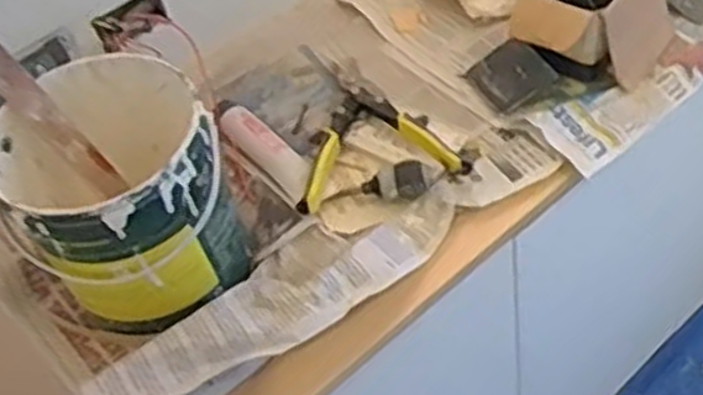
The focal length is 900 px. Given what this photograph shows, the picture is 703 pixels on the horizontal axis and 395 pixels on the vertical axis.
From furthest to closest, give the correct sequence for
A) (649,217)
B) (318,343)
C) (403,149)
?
(649,217)
(403,149)
(318,343)

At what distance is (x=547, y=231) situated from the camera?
1.32 meters

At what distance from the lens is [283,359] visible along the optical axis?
818 mm

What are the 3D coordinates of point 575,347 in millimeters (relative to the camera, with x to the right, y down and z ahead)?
(366, 246, 1455)

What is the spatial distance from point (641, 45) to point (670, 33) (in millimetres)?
63

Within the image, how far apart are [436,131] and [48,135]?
1.262 feet

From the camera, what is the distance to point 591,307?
1.43 m

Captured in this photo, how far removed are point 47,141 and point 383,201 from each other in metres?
0.31

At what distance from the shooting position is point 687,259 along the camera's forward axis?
4.867ft

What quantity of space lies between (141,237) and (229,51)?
41.4 cm

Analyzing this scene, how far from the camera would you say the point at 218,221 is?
791mm

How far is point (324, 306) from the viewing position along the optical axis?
0.79 m

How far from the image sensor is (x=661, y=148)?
1.31m

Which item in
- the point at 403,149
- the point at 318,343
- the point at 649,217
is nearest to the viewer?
the point at 318,343

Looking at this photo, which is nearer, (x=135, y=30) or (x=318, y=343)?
(x=318, y=343)

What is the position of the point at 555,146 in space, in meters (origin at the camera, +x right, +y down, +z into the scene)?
(0.209, -0.052, 0.906)

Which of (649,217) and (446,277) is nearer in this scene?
(446,277)

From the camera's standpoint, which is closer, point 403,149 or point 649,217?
point 403,149

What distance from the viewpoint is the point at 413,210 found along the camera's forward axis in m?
0.89

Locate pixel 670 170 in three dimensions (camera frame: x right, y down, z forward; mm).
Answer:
(488, -40, 1339)

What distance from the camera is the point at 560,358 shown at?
1452 millimetres

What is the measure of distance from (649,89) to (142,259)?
1.829 ft

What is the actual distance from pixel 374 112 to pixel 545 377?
67.1 centimetres
